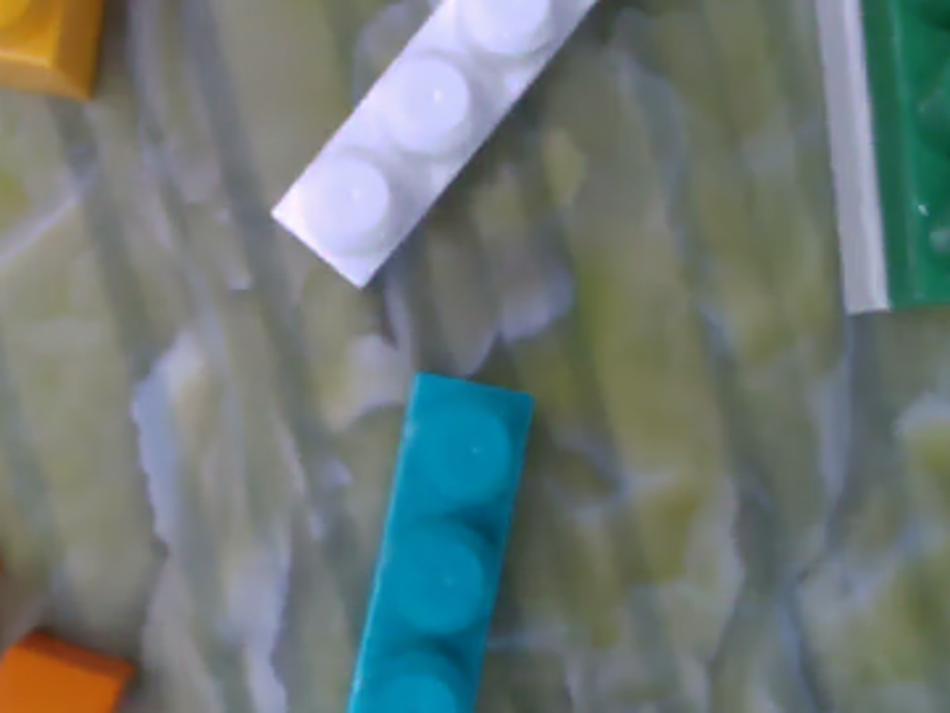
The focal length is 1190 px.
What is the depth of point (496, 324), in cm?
34.0
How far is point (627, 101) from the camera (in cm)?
34.0
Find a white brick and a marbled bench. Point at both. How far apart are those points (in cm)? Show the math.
White brick: pixel (440, 106), depth ≈ 29.9 cm
Marbled bench: pixel (688, 609), depth ≈ 34.7 cm
Difference across the image ≈ 15.3 cm
Depth difference = 34.7 − 29.9 = 4.8 cm
Total distance = √(difference across the image² + depth difference²) = √(15.3² + 4.8²) = 16.0 cm
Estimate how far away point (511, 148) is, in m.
0.34
